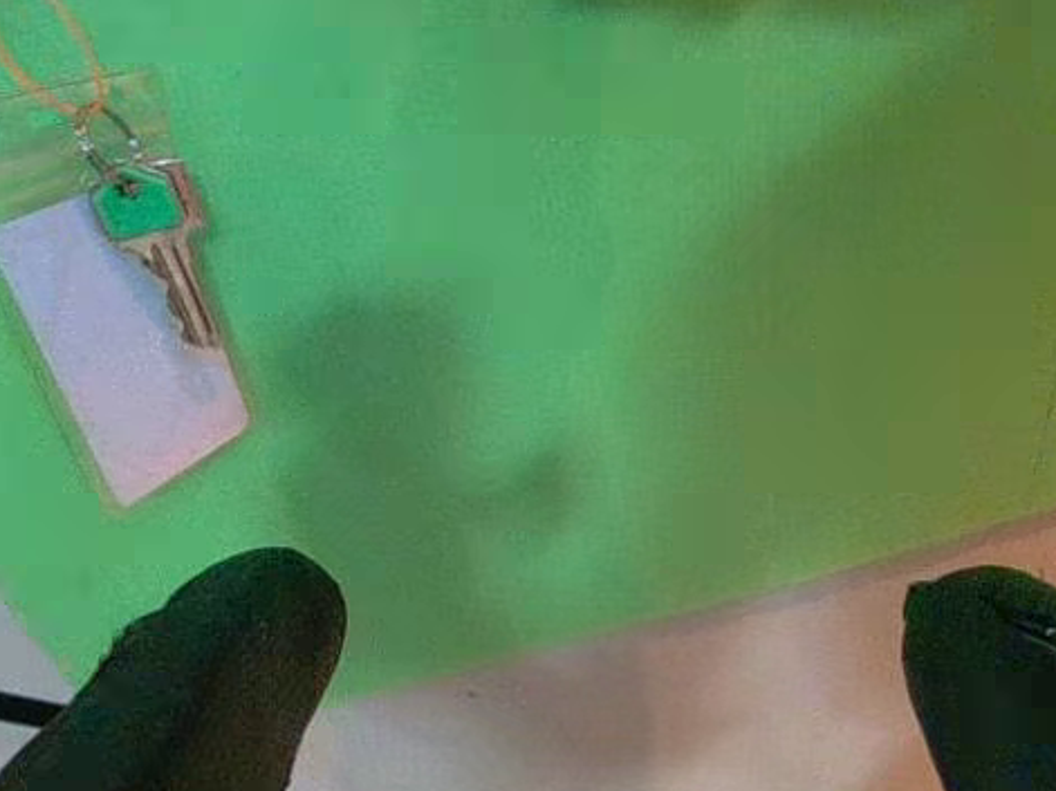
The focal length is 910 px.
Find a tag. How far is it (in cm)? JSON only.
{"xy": [158, 404], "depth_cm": 24.9}
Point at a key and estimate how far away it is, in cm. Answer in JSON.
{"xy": [149, 209], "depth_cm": 22.7}
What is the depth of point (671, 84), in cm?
25.7
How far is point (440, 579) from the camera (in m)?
0.35
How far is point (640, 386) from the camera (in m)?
0.32
